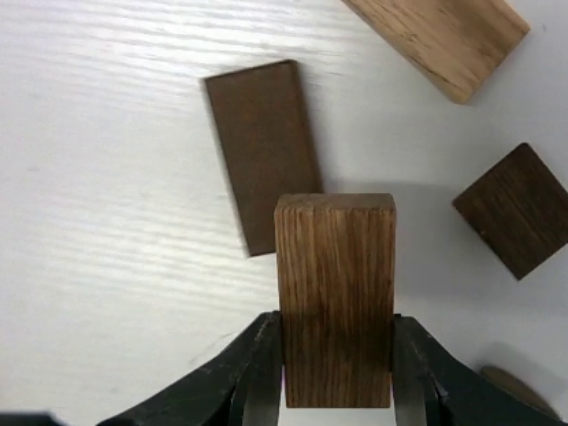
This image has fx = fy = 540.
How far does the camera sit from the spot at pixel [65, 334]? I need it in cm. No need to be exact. 21
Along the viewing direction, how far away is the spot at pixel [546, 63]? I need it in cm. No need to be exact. 17
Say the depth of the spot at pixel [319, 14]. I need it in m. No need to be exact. 0.18
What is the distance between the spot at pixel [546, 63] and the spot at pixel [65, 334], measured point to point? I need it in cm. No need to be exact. 20
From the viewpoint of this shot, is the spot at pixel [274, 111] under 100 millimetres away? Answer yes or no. No.
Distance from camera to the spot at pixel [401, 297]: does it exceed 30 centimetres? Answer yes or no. No.
